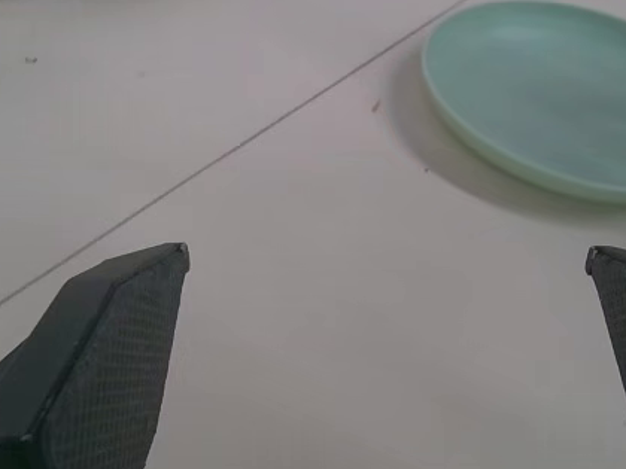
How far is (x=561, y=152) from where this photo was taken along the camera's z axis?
319mm

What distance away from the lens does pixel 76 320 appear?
70mm

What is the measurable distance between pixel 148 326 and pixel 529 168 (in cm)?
24.6

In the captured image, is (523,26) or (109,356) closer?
(109,356)

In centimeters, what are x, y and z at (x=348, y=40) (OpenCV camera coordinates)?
(2.4, -13.1, 39.5)

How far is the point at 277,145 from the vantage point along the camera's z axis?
32.1 cm

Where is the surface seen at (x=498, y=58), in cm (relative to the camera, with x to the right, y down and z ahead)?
(12.3, -11.7, 38.2)

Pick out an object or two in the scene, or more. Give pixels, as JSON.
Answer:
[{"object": "plate", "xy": [583, 97]}]

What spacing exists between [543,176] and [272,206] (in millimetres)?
136

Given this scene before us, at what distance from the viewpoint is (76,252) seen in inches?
10.50

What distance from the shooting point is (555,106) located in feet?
1.151

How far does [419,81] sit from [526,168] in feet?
0.349

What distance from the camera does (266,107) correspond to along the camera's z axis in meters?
0.342

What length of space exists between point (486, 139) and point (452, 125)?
23mm

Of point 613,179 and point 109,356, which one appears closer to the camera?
point 109,356

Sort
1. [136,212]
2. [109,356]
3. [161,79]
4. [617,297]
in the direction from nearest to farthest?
[109,356], [617,297], [136,212], [161,79]

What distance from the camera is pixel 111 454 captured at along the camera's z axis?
0.072 m

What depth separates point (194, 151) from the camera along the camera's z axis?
314mm
